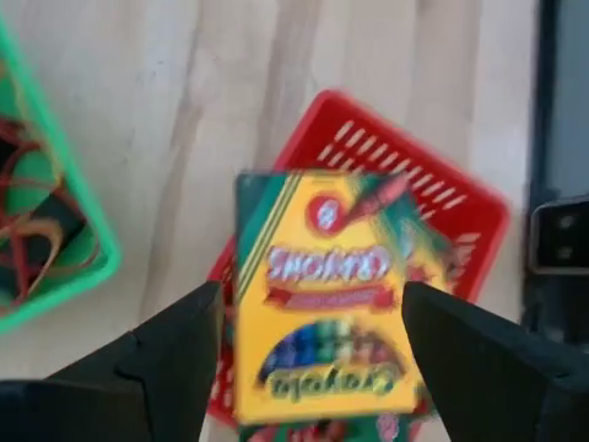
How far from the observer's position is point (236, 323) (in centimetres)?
15.7

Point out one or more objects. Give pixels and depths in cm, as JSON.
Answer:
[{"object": "yellow crayon packet", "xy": [330, 295], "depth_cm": 16.1}]

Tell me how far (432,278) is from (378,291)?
0.03 m

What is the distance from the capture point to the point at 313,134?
0.20m

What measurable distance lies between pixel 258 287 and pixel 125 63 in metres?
0.16

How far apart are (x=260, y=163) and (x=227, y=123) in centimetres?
3.1

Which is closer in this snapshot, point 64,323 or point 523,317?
point 64,323

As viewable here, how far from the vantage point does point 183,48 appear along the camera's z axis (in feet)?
0.77

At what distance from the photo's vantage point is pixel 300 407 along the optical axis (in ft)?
0.51

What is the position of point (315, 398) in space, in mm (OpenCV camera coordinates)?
(8, 70, 156)

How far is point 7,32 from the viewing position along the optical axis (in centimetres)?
21.5

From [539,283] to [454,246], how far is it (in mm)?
87

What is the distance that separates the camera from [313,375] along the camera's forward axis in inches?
6.18

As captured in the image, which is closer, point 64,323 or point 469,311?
point 469,311

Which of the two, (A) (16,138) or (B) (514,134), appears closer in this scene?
(A) (16,138)

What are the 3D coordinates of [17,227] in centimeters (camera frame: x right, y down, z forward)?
(-13.0, 0.3, 18.0)

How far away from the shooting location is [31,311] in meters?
0.15

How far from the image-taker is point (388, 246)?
0.17 metres
